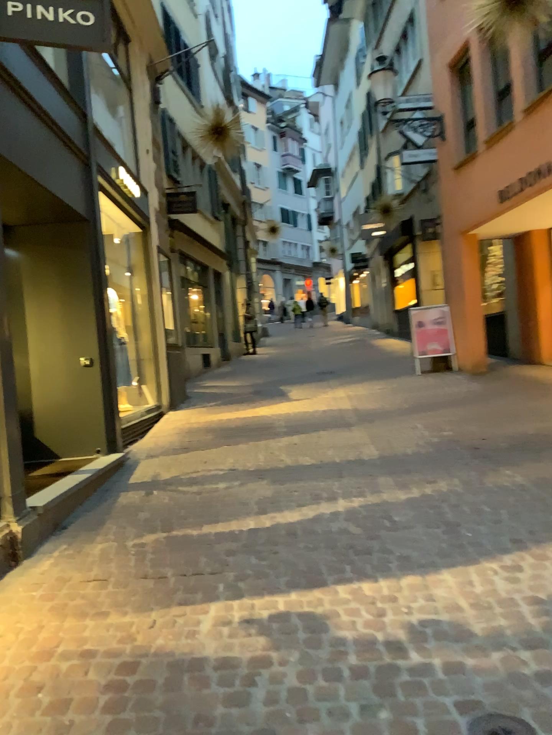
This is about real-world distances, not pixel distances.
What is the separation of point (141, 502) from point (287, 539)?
4.45ft

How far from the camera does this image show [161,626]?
259 centimetres

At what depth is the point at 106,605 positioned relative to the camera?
2812 mm

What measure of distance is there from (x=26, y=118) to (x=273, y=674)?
3912 mm

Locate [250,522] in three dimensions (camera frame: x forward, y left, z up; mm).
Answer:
(3836, 155, -1031)

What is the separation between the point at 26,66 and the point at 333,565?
394 centimetres

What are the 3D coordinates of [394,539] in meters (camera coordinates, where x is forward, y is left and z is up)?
(3.37, -0.66, -1.00)

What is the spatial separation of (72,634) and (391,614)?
1352 millimetres

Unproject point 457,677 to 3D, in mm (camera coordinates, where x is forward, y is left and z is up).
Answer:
(2098, -630, -1100)

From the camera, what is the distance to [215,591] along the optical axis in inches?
114

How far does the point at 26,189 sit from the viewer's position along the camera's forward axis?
4.64 m

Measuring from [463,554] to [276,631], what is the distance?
3.73 feet

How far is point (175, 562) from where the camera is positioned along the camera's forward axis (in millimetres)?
3264

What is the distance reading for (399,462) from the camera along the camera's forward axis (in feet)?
16.4

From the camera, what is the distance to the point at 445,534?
11.1 ft

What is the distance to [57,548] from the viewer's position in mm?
3570

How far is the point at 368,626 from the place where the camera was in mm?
2482
